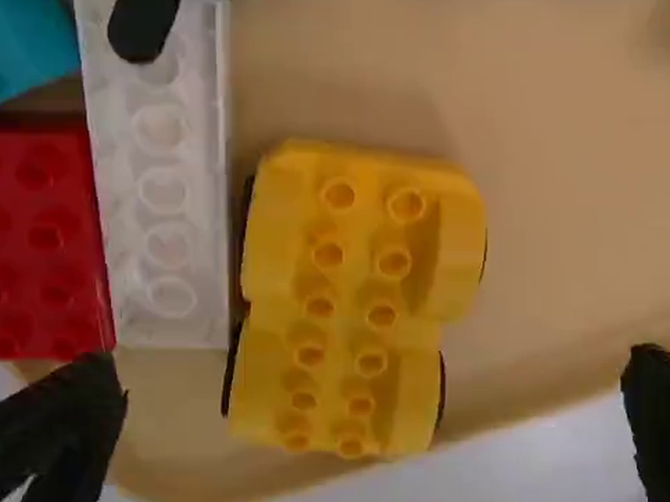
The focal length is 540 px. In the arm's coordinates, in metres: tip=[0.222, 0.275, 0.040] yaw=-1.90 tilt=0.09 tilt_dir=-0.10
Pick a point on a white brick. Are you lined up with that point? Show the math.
White brick: pixel (164, 176)
Going straight down, the gripper lands at: (378, 251)
Gap right in the picture ≈ -0.054 m
Gap up in the picture ≈ 0.018 m
Picture right, in the arm's axes = (cos(yaw), sin(yaw)) = (cos(-1.90), sin(-1.90)) = (-0.323, -0.946)
Picture up, in the arm's axes = (-sin(yaw), cos(yaw)) = (0.946, -0.323)
Move = gap right × picture right + gap up × picture up = -0.054 × (-0.323, -0.946) + 0.018 × (0.946, -0.323) = (0.034, 0.045) m
Target = tip + move = (0.222, 0.275) + (0.034, 0.045) = (0.256, 0.320) m
Distance to move = √(0.034² + 0.045²) = 0.056 m
Lined up (within 0.02 m)? 0.056 ≥ 0.02, so no
